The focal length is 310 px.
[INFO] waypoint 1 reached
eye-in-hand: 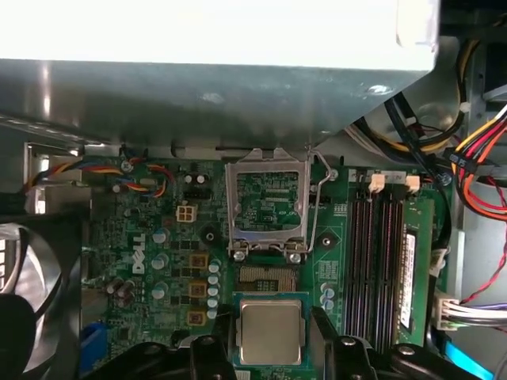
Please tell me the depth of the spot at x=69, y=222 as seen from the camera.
14.4 cm

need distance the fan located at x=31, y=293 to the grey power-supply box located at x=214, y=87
12.4 cm

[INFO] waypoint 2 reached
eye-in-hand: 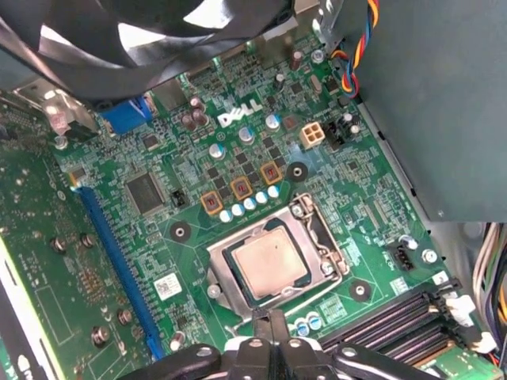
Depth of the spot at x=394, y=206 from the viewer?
17.9 cm

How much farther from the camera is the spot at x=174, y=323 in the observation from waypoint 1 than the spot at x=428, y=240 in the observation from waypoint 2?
2.8 cm

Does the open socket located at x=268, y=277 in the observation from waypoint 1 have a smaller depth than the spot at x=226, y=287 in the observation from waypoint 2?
No

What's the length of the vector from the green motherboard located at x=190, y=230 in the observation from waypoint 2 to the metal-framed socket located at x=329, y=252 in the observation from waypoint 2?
7.9 cm

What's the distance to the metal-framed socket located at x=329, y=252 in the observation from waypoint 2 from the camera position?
17.4 cm

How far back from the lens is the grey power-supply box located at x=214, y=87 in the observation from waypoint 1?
7.8 cm

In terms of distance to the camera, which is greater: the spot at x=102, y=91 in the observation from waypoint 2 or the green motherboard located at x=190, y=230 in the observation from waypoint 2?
The green motherboard located at x=190, y=230 in the observation from waypoint 2

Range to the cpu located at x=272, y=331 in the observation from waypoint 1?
15.2 cm

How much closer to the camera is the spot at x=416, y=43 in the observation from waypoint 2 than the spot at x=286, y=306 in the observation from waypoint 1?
2.4 cm

